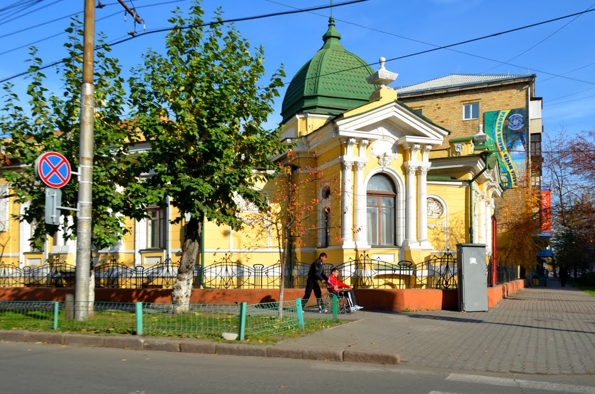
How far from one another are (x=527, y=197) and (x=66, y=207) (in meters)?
23.4

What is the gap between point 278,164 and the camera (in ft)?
48.8

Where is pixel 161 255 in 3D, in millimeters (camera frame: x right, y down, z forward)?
(-4848, 2098, 19391)

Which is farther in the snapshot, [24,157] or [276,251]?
[276,251]

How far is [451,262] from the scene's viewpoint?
17.1m

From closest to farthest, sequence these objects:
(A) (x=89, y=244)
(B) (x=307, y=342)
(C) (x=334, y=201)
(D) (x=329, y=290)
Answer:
(B) (x=307, y=342)
(A) (x=89, y=244)
(D) (x=329, y=290)
(C) (x=334, y=201)

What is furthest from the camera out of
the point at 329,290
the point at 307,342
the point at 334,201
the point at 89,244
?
the point at 334,201

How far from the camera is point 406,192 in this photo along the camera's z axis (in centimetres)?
1822

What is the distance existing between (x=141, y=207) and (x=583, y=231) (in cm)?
2381

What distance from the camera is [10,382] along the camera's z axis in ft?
22.8

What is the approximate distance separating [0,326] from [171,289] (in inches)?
219

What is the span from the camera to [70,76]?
12.9 metres

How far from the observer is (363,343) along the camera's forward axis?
9.78 m

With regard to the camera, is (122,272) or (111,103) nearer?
(111,103)

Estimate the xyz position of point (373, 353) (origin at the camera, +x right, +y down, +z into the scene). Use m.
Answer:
(1.22, 2.51, 8.73)

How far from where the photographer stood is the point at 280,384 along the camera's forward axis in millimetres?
7023

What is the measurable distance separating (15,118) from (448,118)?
36326 mm

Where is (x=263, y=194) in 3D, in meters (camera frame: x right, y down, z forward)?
(-0.89, -0.07, 14.24)

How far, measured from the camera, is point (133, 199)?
12.9 m

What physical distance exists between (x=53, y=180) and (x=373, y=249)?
998cm

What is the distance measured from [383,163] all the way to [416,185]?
143 centimetres

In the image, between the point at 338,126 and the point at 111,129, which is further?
the point at 338,126

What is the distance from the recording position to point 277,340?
989cm
